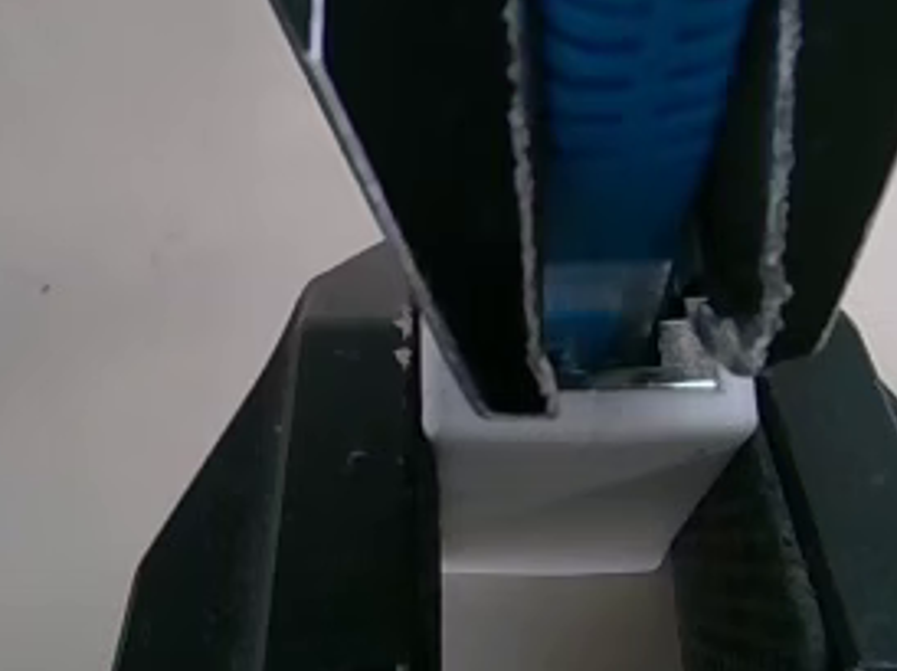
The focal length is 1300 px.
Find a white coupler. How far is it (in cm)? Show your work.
Position in the image: (551, 469)
Endpoints: (437, 451), (734, 451)
Apparent span = 734 - 437 = 297 px
Real span ~ 1.7 cm
Distance from the camera = focal length * real span / apparent span = 1300 * 1.7 / 297 = 7.4 cm
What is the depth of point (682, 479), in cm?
7.4
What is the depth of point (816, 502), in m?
0.07
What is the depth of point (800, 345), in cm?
6.3
